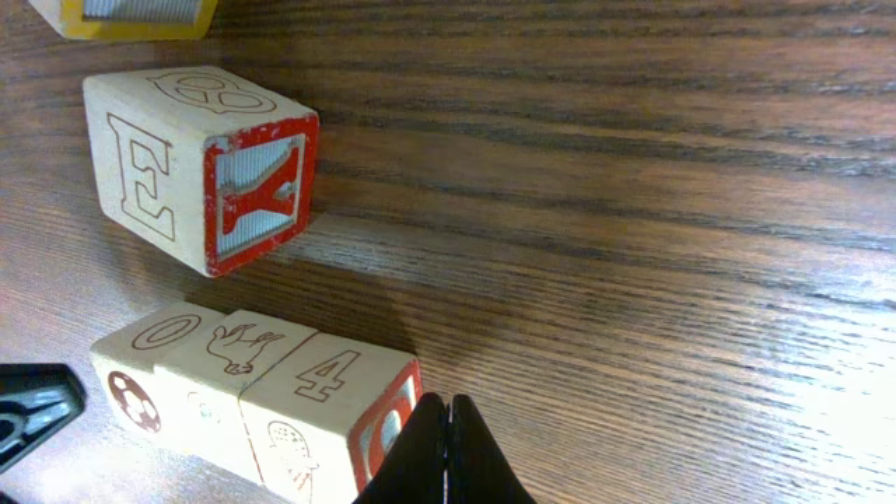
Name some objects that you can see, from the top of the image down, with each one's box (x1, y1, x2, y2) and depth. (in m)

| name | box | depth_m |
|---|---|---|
| white wooden alphabet block | [84, 67, 319, 276] | 0.077 |
| white wooden alphabet block | [91, 302, 224, 452] | 0.119 |
| white wooden alphabet block | [155, 311, 316, 483] | 0.107 |
| white wooden alphabet block | [239, 333, 421, 503] | 0.093 |

